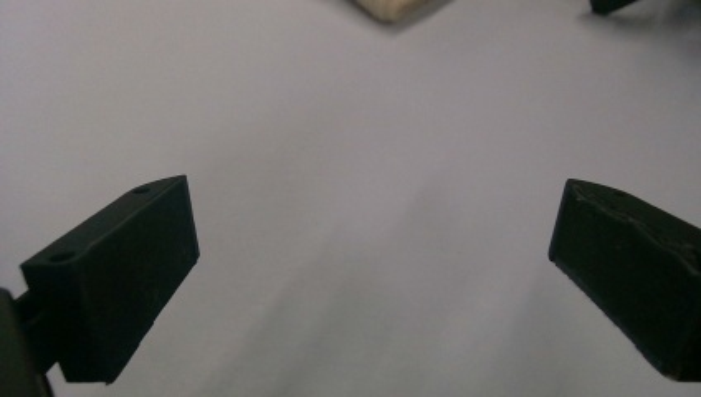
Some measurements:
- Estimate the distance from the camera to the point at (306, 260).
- about 5.9 inches
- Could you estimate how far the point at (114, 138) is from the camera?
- about 7.1 inches
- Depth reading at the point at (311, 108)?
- about 7.5 inches
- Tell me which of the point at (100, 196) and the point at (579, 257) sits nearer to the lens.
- the point at (579, 257)
